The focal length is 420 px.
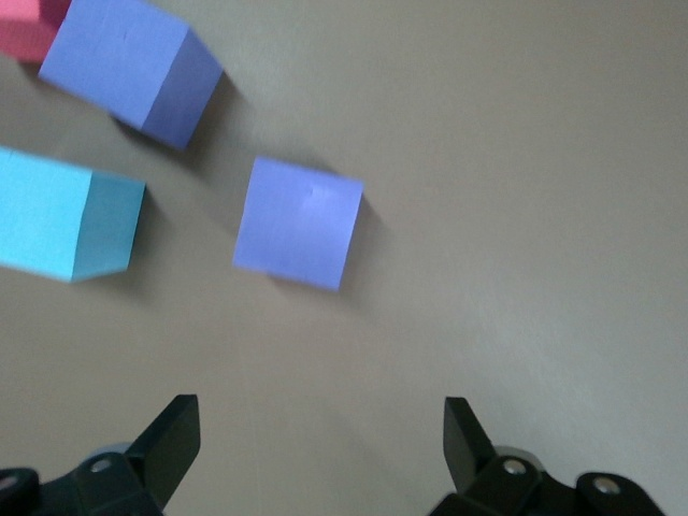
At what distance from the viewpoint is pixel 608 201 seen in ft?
0.93

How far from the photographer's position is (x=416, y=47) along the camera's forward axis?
27.2 cm

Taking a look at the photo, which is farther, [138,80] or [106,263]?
[106,263]

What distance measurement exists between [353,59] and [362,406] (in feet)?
0.78

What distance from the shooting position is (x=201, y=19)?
27.0 centimetres

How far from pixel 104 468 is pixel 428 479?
10.13 inches

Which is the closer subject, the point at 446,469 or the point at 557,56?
the point at 557,56

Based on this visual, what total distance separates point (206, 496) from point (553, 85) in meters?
0.38

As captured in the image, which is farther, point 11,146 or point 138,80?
point 11,146

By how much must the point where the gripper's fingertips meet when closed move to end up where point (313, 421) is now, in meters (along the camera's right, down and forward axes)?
(-0.014, 0.052, 0.133)

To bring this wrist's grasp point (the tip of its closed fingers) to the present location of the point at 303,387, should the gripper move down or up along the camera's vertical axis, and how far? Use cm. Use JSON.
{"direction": "down", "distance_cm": 2.6}

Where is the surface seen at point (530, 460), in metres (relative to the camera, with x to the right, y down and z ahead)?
(0.048, 0.052, 0.107)

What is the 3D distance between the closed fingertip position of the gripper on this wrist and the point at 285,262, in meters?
0.09

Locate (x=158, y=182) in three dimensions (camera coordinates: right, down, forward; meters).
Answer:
(-0.127, -0.054, 0.280)

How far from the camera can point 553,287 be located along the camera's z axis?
11.35 inches

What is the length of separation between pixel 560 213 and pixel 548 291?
0.06 metres

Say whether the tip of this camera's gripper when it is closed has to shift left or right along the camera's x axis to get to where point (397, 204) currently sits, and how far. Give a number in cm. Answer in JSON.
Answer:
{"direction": "right", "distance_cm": 4.4}

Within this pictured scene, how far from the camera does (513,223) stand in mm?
284

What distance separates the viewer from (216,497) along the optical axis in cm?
30.2

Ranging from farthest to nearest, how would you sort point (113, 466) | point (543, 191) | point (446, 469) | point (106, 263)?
point (446, 469) → point (543, 191) → point (106, 263) → point (113, 466)

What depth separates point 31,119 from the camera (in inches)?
10.85

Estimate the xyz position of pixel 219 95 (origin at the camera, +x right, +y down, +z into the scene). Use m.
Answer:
(-0.084, -0.111, 0.274)

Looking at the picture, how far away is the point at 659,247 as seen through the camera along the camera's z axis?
286 mm

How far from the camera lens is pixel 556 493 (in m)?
0.10

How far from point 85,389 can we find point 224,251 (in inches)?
5.58

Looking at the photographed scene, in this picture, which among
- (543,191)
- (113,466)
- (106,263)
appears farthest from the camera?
(543,191)

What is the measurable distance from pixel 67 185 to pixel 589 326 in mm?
339
